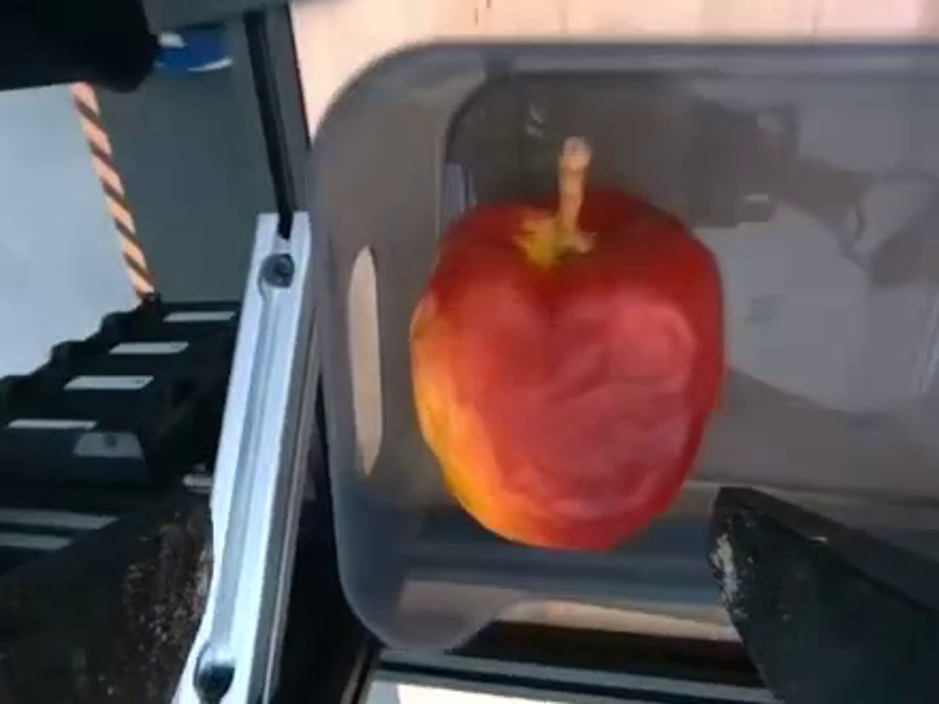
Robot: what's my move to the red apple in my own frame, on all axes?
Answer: right by 0.022 metres / up by 0.012 metres / forward by 0.031 metres
